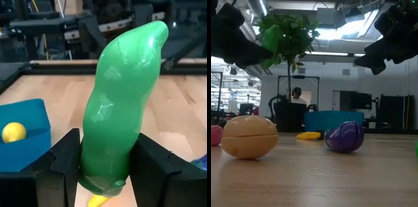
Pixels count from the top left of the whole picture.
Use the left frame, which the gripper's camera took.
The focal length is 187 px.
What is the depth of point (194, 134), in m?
0.356
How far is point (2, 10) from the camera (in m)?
3.044
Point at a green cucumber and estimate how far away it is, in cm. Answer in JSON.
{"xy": [122, 109], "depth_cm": 7.8}
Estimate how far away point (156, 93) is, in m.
0.508
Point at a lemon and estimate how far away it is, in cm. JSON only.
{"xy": [14, 131], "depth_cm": 33.5}
